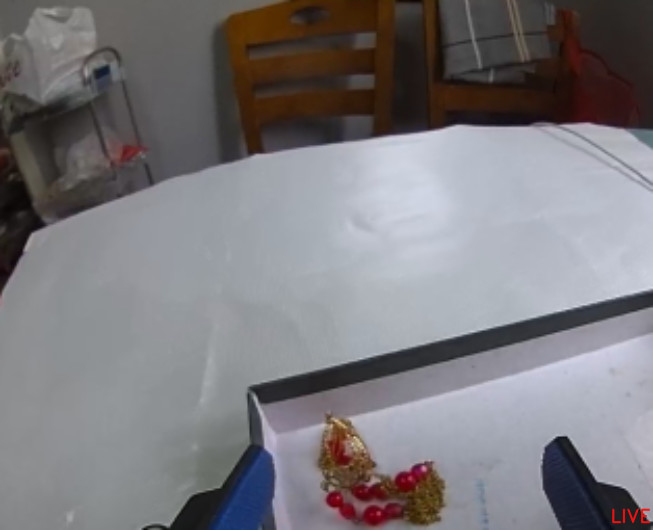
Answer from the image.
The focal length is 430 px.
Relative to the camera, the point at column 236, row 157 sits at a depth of 122 cm.
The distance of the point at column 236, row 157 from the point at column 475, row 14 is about 75 cm.
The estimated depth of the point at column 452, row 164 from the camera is 41 cm.
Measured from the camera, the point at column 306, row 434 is 20 cm away.
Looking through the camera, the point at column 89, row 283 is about 34 cm away.
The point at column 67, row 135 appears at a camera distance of 94 cm.
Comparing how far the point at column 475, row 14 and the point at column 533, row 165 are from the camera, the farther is the point at column 475, row 14.
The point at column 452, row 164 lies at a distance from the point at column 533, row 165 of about 9 cm.
